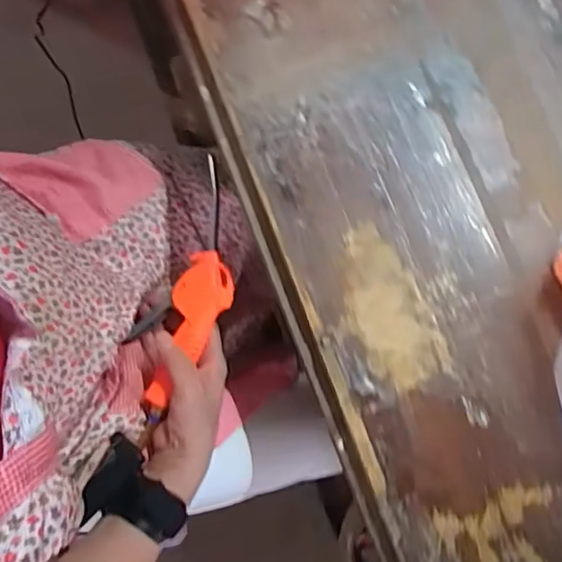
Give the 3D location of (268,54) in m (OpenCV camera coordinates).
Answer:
(-0.010, -0.187, 0.483)

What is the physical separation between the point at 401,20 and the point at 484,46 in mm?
74

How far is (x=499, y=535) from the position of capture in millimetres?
413

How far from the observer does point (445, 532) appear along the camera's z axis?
0.41 metres

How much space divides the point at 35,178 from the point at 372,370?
35.5 centimetres

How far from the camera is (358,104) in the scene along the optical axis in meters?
0.48

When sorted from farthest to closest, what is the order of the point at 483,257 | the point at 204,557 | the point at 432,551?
the point at 204,557 > the point at 483,257 > the point at 432,551

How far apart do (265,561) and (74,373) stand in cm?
82.3

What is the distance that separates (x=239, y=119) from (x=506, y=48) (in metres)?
0.23

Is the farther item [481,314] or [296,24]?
[296,24]

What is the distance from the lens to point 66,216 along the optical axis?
0.55m

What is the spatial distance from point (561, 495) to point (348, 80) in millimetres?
359

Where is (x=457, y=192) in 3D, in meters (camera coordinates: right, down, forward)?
(0.141, -0.071, 0.465)

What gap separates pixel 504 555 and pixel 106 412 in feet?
1.08

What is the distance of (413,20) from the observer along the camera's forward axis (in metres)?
0.50

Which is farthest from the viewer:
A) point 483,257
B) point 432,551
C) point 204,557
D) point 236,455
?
point 204,557

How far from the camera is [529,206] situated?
1.519 ft

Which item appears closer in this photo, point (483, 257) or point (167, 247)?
point (483, 257)

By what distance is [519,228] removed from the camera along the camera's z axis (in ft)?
1.51

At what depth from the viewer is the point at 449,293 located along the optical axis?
44.7 cm

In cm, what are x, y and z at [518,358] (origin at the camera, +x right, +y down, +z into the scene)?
(17.9, 5.9, 43.9)

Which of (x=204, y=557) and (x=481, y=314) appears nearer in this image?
(x=481, y=314)

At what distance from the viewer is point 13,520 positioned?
292 millimetres
